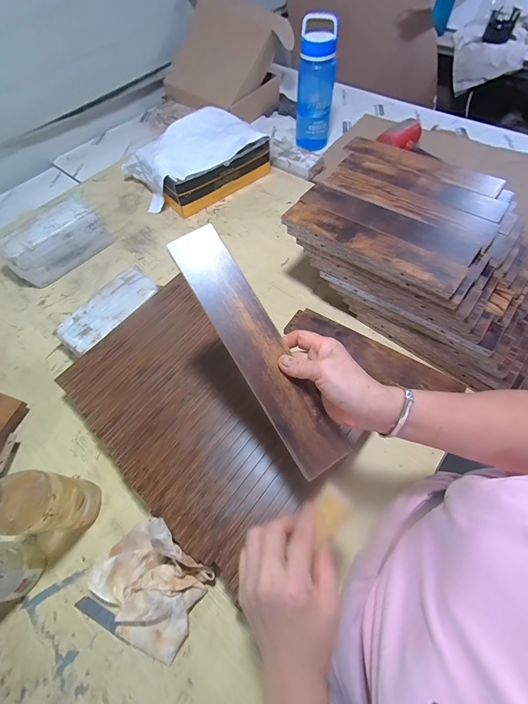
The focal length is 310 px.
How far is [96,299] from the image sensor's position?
0.620 m

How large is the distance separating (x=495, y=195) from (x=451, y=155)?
0.610 m

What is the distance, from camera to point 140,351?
0.551 metres

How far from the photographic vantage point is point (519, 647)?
176mm

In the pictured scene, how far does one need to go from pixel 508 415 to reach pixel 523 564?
0.486ft

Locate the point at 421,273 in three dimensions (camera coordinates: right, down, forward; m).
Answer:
(0.239, -0.120, 0.468)

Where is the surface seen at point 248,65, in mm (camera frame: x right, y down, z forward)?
(-52, -963, 1035)

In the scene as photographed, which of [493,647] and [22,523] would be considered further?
[22,523]

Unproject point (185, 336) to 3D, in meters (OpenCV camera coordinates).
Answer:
(-0.142, -0.029, 0.555)

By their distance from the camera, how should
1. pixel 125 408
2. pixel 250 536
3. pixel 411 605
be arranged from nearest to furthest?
pixel 411 605, pixel 250 536, pixel 125 408

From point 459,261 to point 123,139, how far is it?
3.955 feet

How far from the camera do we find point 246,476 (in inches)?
17.35

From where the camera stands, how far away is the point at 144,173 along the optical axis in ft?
2.770

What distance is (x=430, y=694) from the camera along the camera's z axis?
0.193 metres

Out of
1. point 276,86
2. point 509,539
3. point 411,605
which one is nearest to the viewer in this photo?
point 509,539

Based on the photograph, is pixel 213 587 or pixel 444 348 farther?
pixel 444 348

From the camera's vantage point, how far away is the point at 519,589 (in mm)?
192

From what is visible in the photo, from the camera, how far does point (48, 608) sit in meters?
0.423

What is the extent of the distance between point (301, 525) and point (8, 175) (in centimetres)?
129.9

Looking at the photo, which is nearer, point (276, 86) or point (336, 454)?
point (336, 454)

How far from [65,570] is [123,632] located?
126 mm

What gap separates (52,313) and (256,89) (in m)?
0.995

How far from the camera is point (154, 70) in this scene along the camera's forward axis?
3.681 ft
